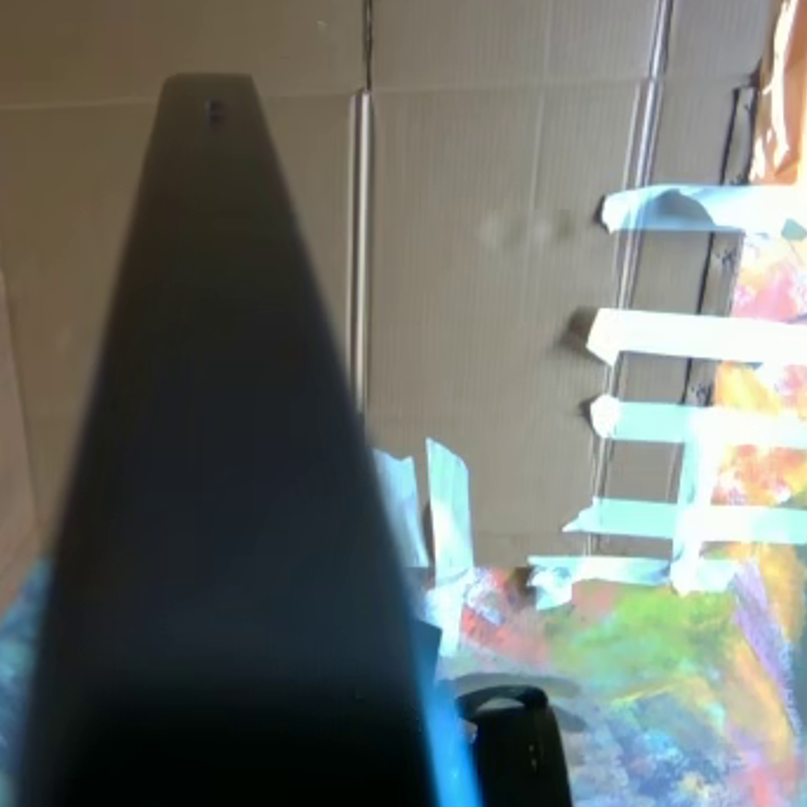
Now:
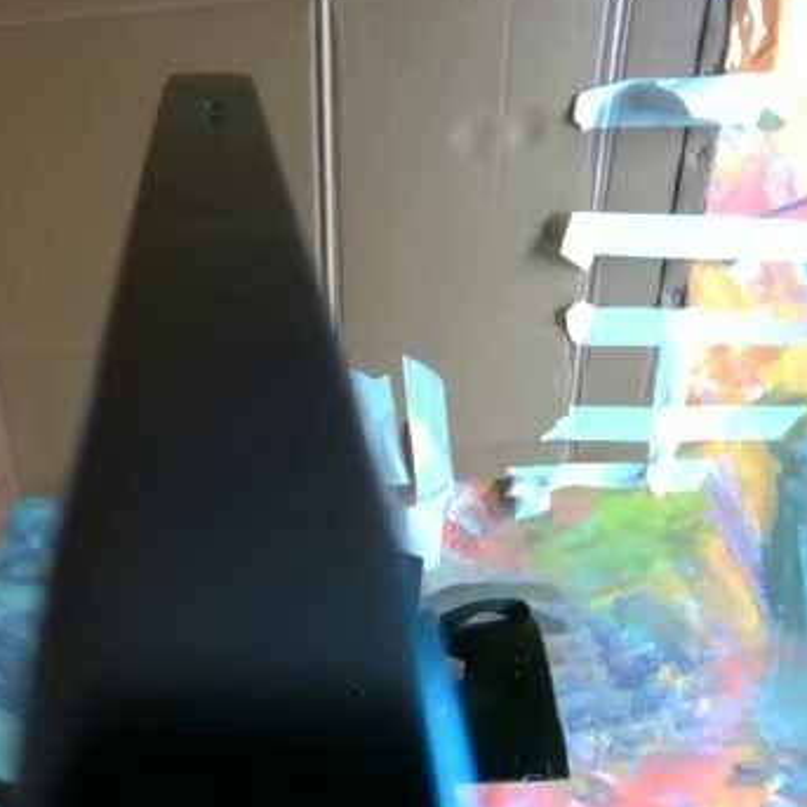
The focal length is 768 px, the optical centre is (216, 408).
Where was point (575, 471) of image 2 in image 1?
[597, 564]
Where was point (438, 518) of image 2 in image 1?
[457, 604]
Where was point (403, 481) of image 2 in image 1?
[423, 563]
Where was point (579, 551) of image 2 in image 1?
[601, 647]
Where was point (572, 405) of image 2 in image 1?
[596, 498]
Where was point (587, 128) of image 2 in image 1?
[614, 229]
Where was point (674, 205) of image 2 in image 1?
[699, 307]
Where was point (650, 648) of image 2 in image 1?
[674, 754]
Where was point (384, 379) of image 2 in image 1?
[408, 461]
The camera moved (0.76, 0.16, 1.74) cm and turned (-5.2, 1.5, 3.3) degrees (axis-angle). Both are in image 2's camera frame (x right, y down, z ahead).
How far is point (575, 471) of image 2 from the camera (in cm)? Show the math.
In image 1: (597, 564)
Lens distortion: small
With the camera's turn undone = (597, 564) rotated by (5.2, -1.5, -3.3) degrees = (574, 470)
Shift in x = 574 - 575 = -1 px, too small to triangulate
Depth ~ 103.0 cm
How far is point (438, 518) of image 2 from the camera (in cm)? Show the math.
In image 1: (457, 604)
Lens distortion: small
With the camera's turn undone = (457, 604) rotated by (5.2, -1.5, -3.3) degrees = (440, 517)
Shift in x = 440 - 438 = 2 px, too small to triangulate
Depth ~ 106.2 cm
